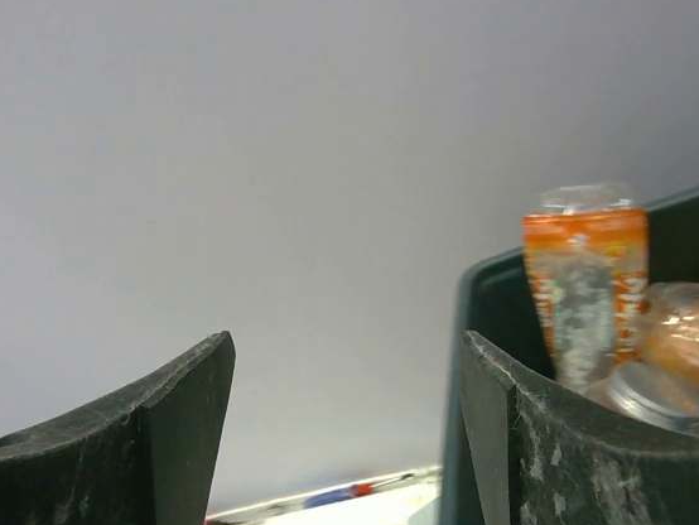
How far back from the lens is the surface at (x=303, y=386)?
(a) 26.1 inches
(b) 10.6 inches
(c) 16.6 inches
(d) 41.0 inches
(a)

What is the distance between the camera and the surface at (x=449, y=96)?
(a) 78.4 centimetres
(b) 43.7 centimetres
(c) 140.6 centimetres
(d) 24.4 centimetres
(b)

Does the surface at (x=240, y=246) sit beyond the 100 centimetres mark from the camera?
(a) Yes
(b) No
(b)

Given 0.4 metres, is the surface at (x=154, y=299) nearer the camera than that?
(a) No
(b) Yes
(a)

